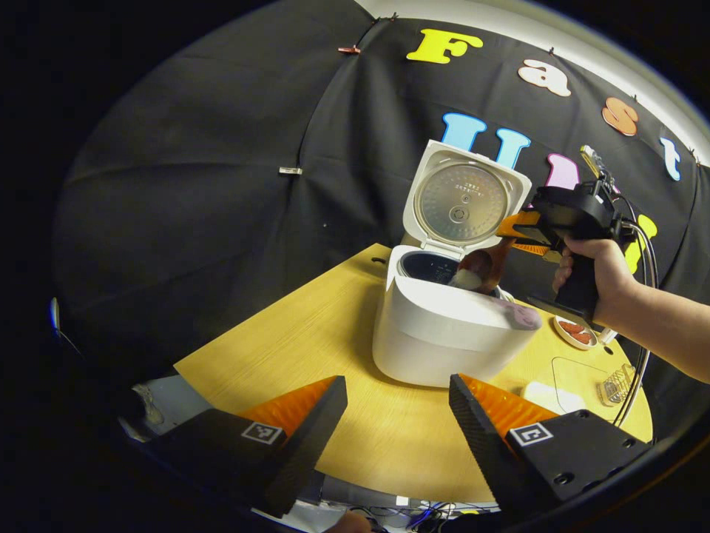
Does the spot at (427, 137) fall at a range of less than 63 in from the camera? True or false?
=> True.
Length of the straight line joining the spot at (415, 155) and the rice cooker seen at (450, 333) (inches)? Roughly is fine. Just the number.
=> 30
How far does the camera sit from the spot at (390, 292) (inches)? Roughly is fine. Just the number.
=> 12
